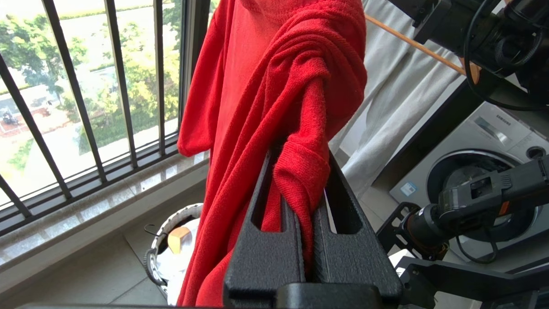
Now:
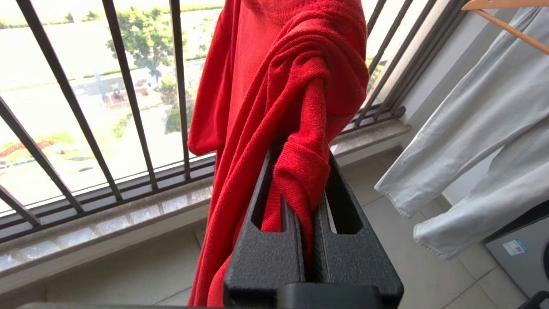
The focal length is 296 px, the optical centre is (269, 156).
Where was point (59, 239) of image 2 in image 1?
out of view
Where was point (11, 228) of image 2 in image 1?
out of view
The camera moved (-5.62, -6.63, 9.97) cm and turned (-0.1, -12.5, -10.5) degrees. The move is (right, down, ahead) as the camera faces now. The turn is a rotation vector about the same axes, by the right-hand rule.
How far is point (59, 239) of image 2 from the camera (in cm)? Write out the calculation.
In image 1: out of view, so can't triangulate
Depth by eye ≈ 102.2 cm
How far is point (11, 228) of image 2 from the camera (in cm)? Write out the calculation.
In image 1: out of view, so can't triangulate
Depth by eye ≈ 96.6 cm
